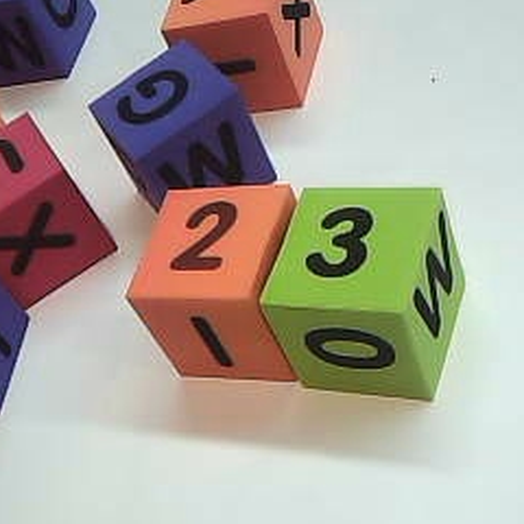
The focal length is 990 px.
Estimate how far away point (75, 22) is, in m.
0.53
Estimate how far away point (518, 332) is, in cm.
34.0
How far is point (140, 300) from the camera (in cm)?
34.4
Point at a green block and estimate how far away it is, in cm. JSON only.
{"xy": [363, 293], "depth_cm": 30.8}
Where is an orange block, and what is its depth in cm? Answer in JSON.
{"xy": [208, 260], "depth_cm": 34.0}
